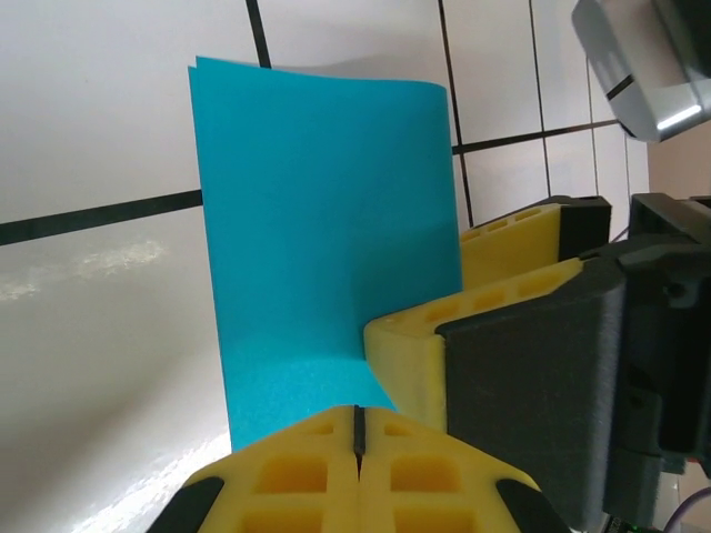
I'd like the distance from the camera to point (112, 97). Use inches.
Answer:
About 3.7 in from the camera.
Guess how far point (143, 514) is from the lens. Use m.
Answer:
It's about 0.101 m away.
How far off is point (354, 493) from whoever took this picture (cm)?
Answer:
The depth is 6.0 cm.
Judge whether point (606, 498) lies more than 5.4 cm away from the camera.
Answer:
yep
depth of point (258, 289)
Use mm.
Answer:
121 mm, roughly.
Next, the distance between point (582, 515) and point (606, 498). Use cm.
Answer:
Roughly 0.8 cm in a straight line.
